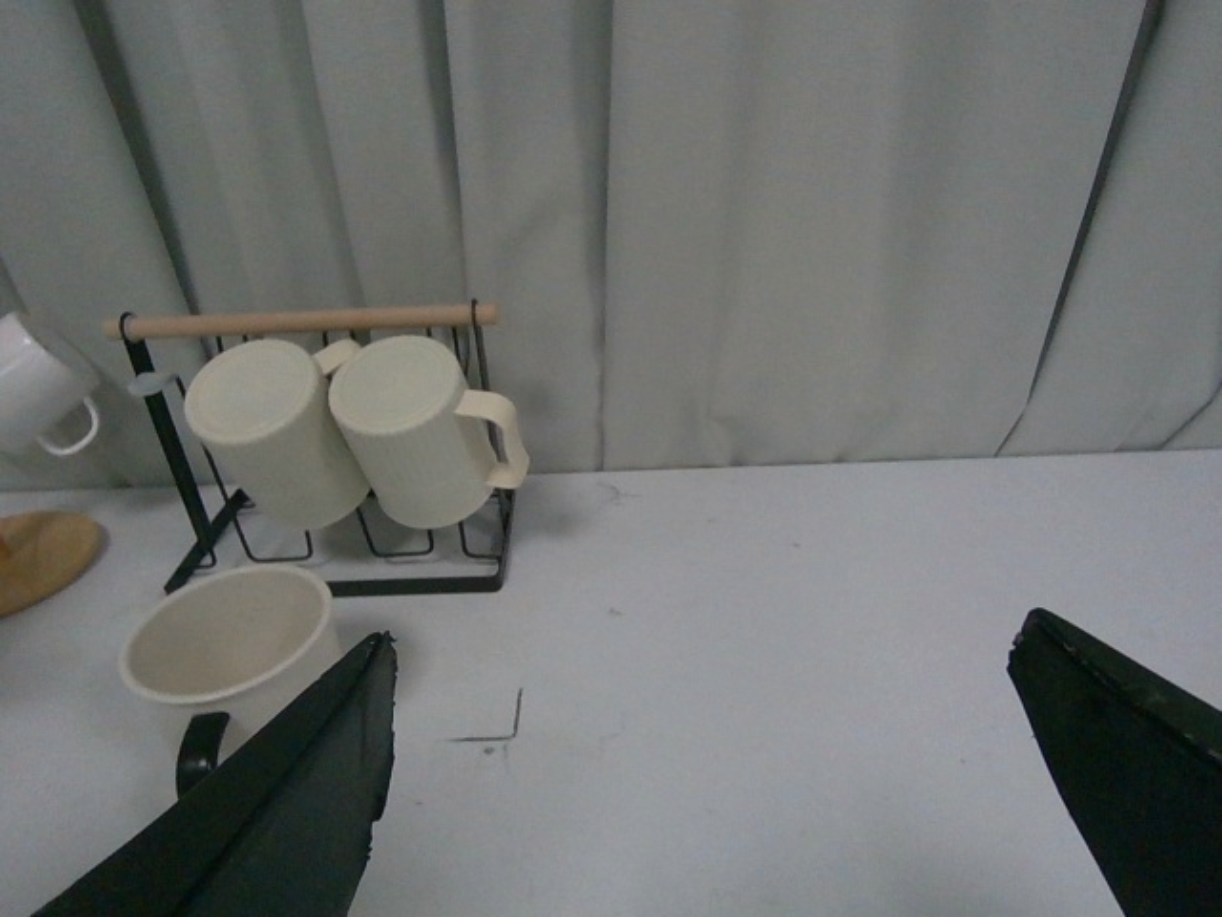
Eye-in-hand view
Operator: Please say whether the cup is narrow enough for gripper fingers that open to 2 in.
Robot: No
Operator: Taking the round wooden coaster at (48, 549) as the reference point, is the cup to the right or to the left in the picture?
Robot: Right
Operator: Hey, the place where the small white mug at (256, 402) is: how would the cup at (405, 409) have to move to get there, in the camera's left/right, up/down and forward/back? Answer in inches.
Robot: Left: 3.3 in, up: 0.2 in, forward: 0.1 in
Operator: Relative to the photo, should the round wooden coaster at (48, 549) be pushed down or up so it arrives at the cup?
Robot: Up
